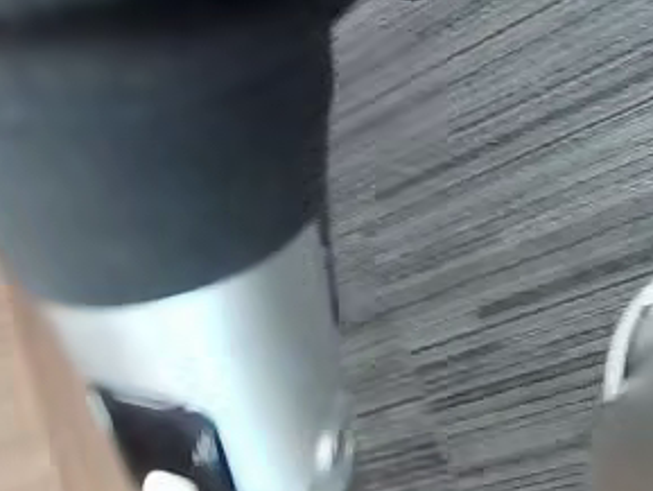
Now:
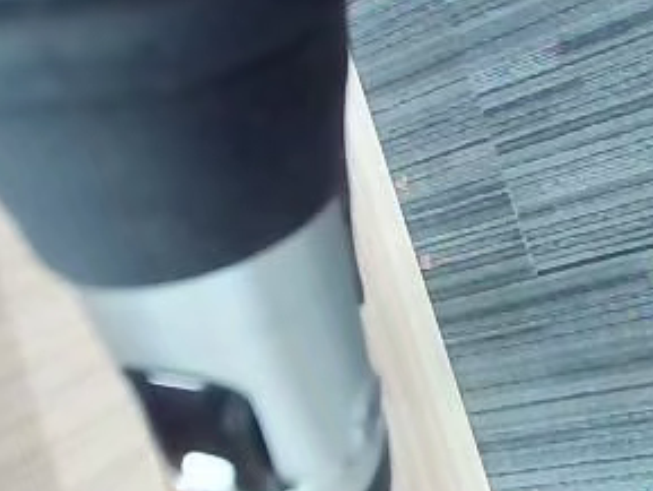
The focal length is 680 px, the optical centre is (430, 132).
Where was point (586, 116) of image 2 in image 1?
[503, 383]
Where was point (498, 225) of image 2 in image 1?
[433, 482]
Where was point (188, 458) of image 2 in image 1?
on the gripper
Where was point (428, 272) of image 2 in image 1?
out of view
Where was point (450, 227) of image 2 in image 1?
[390, 481]
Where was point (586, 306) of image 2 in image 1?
out of view
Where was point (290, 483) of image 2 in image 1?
on the gripper
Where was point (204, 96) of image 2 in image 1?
on the gripper
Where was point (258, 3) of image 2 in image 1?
on the gripper
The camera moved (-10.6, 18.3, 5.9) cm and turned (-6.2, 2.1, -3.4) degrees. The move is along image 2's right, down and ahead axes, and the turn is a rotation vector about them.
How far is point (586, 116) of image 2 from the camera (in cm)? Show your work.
In image 1: (503, 383)
Lens distortion: small
Without the rotation = (503, 383) rotated by (6.2, -2.1, 3.4) degrees = (464, 305)
Shift in y = 305 - 116 = 189 px
Pixels from centre = 305 - 132 = 173 px
Depth = (focal length × move down - pixels from centre × move ahead) / shift = (680 × 18.3 - 173 × 5.9) / 189 = (12444 - 1020.7) / 189 = 11423.3 / 189 = 60.4 cm
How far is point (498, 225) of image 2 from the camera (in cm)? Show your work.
In image 1: (433, 482)
Lens distortion: small
Without the rotation = (433, 482) rotated by (6.2, -2.1, 3.4) degrees = (391, 393)
Shift in y = 393 - 225 = 168 px
Pixels from centre = 393 - 132 = 261 px
Depth = (focal length × move down - pixels from centre × move ahead) / shift = (680 × 18.3 - 261 × 5.9) / 168 = (12444 - 1539.9) / 168 = 10904.1 / 168 = 64.9 cm
